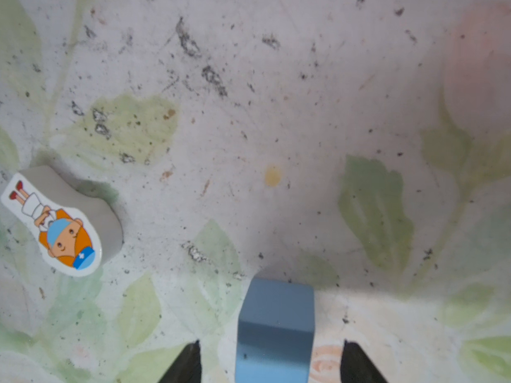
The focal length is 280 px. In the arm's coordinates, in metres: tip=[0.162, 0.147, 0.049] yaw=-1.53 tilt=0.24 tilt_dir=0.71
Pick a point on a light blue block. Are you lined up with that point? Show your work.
Light blue block: at (277, 312)
Spot straight below the gripper: (272, 334)
Offset right in the image ≈ 0.001 m
Offset up in the image ≈ 0.004 m
Image right, in the arm's axes = (cos(yaw), sin(yaw)) = (cos(-1.53), sin(-1.53)) = (0.041, -0.999)
Image up, in the arm's axes = (-sin(yaw), cos(yaw)) = (0.999, 0.041)
Move = offset right * image right + offset up * image up = 0.001 * (0.041, -0.999) + 0.004 * (0.999, 0.041) = (0.004, -0.001) m
Target = tip + move = (0.162, 0.147) + (0.004, -0.001) = (0.166, 0.146) m
Length of the move = sqrt(0.004^2 + (-0.001)^2) = 0.004 m
Lined up (within 0.02 m)? 0.004 < 0.02, so yes
